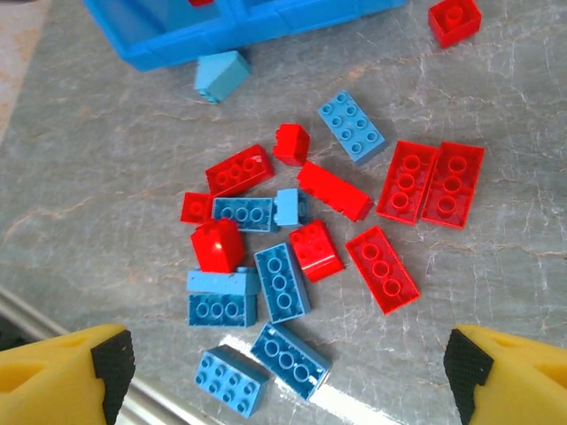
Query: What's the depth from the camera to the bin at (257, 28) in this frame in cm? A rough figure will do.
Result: Looks like 34 centimetres.
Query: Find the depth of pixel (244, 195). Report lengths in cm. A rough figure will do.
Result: 36 centimetres from the camera.
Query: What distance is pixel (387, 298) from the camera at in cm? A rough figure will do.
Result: Approximately 27 centimetres.
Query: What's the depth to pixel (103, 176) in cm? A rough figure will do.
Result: About 44 centimetres.
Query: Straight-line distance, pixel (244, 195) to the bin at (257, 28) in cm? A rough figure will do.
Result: Around 16 centimetres, point to point.
